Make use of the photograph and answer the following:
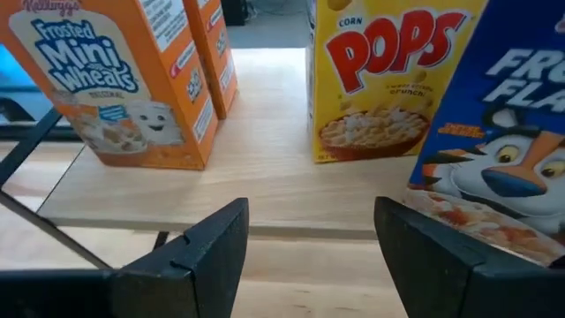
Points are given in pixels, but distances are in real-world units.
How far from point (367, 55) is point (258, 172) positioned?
0.311 ft

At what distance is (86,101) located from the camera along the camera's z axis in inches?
5.88

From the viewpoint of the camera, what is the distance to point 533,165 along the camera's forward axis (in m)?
0.108

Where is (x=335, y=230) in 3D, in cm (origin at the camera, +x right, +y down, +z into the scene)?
(2.6, 3.9, 15.7)

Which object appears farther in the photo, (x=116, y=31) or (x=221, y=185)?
(x=221, y=185)

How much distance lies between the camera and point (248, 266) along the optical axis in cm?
29.3

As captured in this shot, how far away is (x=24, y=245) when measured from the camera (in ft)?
1.051

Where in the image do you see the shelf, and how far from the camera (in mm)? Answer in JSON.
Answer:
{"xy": [264, 191], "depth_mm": 174}

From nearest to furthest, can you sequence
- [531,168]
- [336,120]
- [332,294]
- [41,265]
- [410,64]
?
[531,168] < [410,64] < [336,120] < [332,294] < [41,265]

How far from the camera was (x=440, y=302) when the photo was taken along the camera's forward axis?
6.7cm

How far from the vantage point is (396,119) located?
161mm

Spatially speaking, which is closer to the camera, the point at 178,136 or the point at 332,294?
the point at 178,136

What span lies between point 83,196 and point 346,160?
0.168 meters

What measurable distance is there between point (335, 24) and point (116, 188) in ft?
0.531

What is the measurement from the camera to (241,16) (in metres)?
2.541

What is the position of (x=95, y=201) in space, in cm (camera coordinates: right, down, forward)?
(-11.9, 2.6, 17.5)

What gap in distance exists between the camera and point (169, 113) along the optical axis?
15.1cm

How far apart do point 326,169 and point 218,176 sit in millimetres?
69
